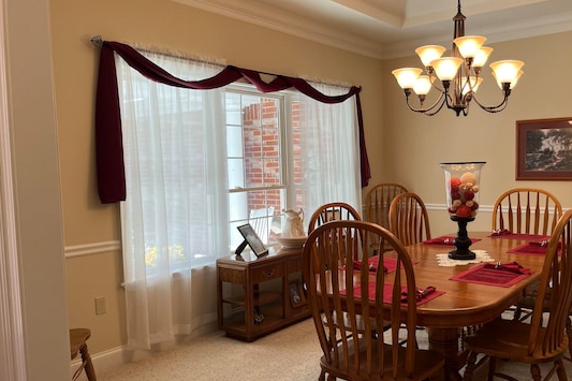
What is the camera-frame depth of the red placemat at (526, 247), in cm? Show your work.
Edge pixels: (510, 249), (546, 249)
Actual size across the line of sight: about 22.9 cm
Size in the image = 546 - 510 = 36 px
Focal length: about 520 px
Depth = focal length * actual size / size in the image = 520 * 22.9 / 36 = 330.8 cm
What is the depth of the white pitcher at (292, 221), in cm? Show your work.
Edge pixels: (293, 209), (293, 238)
Actual size across the line of sight: about 24.1 cm
Size in the image = 238 - 209 = 29 px
Depth = focal length * actual size / size in the image = 520 * 24.1 / 29 = 432.1 cm
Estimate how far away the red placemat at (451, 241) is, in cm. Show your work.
Edge pixels: (423, 243), (480, 239)
Actual size across the line of sight: about 39.4 cm
Size in the image = sqrt((480 - 423)^2 + (243 - 239)^2) = 57 px
Depth = focal length * actual size / size in the image = 520 * 39.4 / 57 = 359.4 cm
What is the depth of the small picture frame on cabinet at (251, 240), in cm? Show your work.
Edge pixels: (240, 225), (240, 255)
Actual size across the line of sight: about 23.6 cm
Size in the image = 255 - 225 = 30 px
Depth = focal length * actual size / size in the image = 520 * 23.6 / 30 = 409.1 cm
